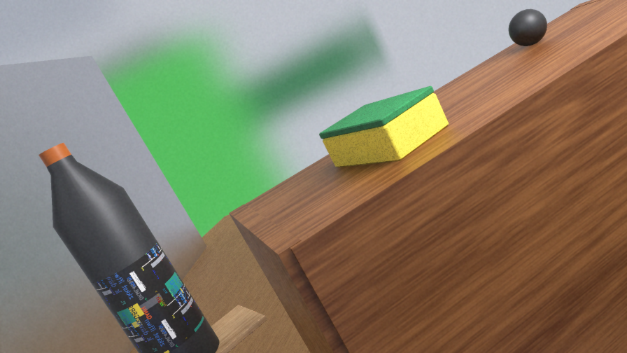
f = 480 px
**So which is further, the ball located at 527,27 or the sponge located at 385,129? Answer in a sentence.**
Of the ball located at 527,27 and the sponge located at 385,129, the more remote from the camera is the ball.

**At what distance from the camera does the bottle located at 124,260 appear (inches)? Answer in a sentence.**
The depth of the bottle located at 124,260 is 21.7 inches.

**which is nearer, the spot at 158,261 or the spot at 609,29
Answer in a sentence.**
For the spot at 158,261 versus the spot at 609,29, closer to the camera is the spot at 609,29.

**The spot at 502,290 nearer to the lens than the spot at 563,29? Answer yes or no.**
Yes

